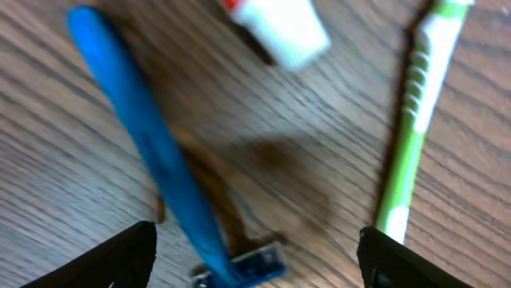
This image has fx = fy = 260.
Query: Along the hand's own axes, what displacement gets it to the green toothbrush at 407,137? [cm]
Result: 6.2 centimetres to the right; 2.9 centimetres up; 2.4 centimetres forward.
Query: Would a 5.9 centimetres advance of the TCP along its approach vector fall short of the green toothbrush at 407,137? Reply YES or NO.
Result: NO.
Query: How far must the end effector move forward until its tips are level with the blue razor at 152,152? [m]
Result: 0.007 metres.
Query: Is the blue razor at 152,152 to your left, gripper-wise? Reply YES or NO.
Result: YES.
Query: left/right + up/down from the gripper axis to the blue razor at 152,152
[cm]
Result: 3.5 centimetres to the left; 3.1 centimetres up.
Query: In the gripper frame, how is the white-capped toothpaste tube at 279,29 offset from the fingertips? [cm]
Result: 0.8 centimetres to the right; 6.9 centimetres up; 1.4 centimetres forward.
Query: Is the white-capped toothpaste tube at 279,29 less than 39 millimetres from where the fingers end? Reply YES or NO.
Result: NO.
